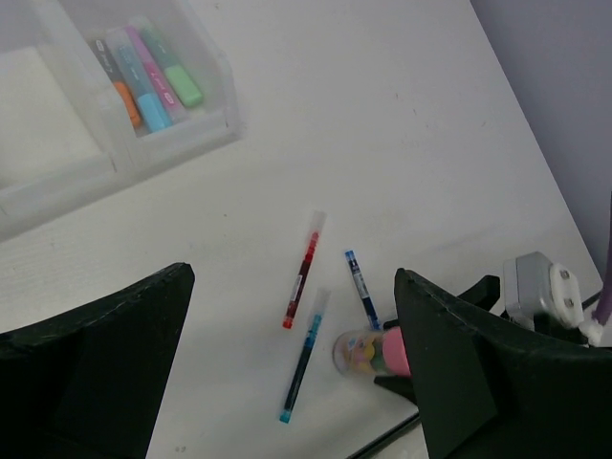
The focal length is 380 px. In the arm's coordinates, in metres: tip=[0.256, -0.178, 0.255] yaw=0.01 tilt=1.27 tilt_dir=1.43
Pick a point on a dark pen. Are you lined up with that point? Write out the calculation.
Dark pen: at (361, 287)
Where the gripper would land, going straight down: (194, 329)
Gap right in the image ≈ 0.184 m
Gap up in the image ≈ 0.056 m
Image right, in the arm's axes = (cos(yaw), sin(yaw)) = (cos(0.01), sin(0.01)) = (1.000, 0.010)
Image up, in the arm's axes = (-sin(yaw), cos(yaw)) = (-0.010, 1.000)
Move = gap right * image right + gap up * image up = 0.184 * (1.000, 0.010) + 0.056 * (-0.010, 1.000) = (0.183, 0.058) m
Goal = tip + move = (0.256, -0.178) + (0.183, 0.058) = (0.439, -0.120) m
Length of the move = sqrt(0.183^2 + 0.058^2) = 0.192 m
Lined up (within 0.02 m)? 0.192 >= 0.02, so no
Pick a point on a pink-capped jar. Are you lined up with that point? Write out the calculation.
Pink-capped jar: at (356, 352)
Where the gripper would land, going straight down: (194, 329)
Gap right in the image ≈ 0.148 m
Gap up in the image ≈ -0.019 m
Image right, in the arm's axes = (cos(yaw), sin(yaw)) = (cos(0.01), sin(0.01)) = (1.000, 0.010)
Image up, in the arm's axes = (-sin(yaw), cos(yaw)) = (-0.010, 1.000)
Move = gap right * image right + gap up * image up = 0.148 * (1.000, 0.010) + (-0.019) * (-0.010, 1.000) = (0.148, -0.018) m
Goal = tip + move = (0.256, -0.178) + (0.148, -0.018) = (0.404, -0.196) m
Length of the move = sqrt(0.148^2 + (-0.018)^2) = 0.149 m
Lined up (within 0.02 m)? 0.149 >= 0.02, so no
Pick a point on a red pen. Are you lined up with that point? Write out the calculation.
Red pen: at (301, 280)
Where the gripper would land, going straight down: (194, 329)
Gap right in the image ≈ 0.109 m
Gap up in the image ≈ 0.057 m
Image right, in the arm's axes = (cos(yaw), sin(yaw)) = (cos(0.01), sin(0.01)) = (1.000, 0.010)
Image up, in the arm's axes = (-sin(yaw), cos(yaw)) = (-0.010, 1.000)
Move = gap right * image right + gap up * image up = 0.109 * (1.000, 0.010) + 0.057 * (-0.010, 1.000) = (0.108, 0.058) m
Goal = tip + move = (0.256, -0.178) + (0.108, 0.058) = (0.364, -0.120) m
Length of the move = sqrt(0.108^2 + 0.058^2) = 0.123 m
Lined up (within 0.02 m)? 0.123 >= 0.02, so no
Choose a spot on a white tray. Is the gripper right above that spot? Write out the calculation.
White tray: at (182, 143)
Where the gripper would land, going straight down: (194, 329)
Gap right in the image ≈ -0.036 m
Gap up in the image ≈ 0.173 m
Image right, in the arm's axes = (cos(yaw), sin(yaw)) = (cos(0.01), sin(0.01)) = (1.000, 0.010)
Image up, in the arm's axes = (-sin(yaw), cos(yaw)) = (-0.010, 1.000)
Move = gap right * image right + gap up * image up = -0.036 * (1.000, 0.010) + 0.173 * (-0.010, 1.000) = (-0.038, 0.173) m
Goal = tip + move = (0.256, -0.178) + (-0.038, 0.173) = (0.218, -0.005) m
Length of the move = sqrt((-0.038)^2 + 0.173^2) = 0.177 m
Lined up (within 0.02 m)? 0.177 >= 0.02, so no
